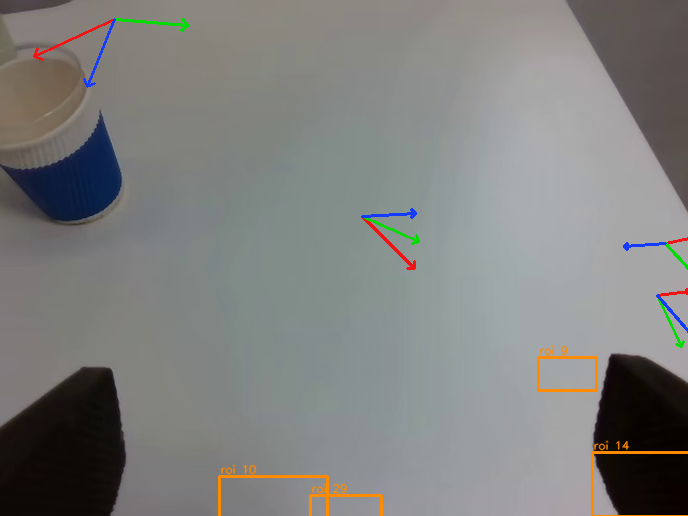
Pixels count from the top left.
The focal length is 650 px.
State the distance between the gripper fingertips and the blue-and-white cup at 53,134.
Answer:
about 32.2 centimeters
